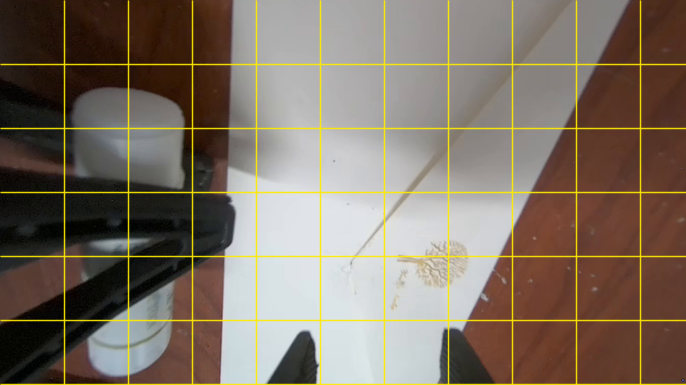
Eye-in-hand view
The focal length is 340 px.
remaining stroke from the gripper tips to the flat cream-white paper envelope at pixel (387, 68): 1.9 inches
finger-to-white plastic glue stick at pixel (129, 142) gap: 3.2 inches
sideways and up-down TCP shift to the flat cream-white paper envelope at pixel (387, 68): right by 0.2 inches, up by 2.4 inches
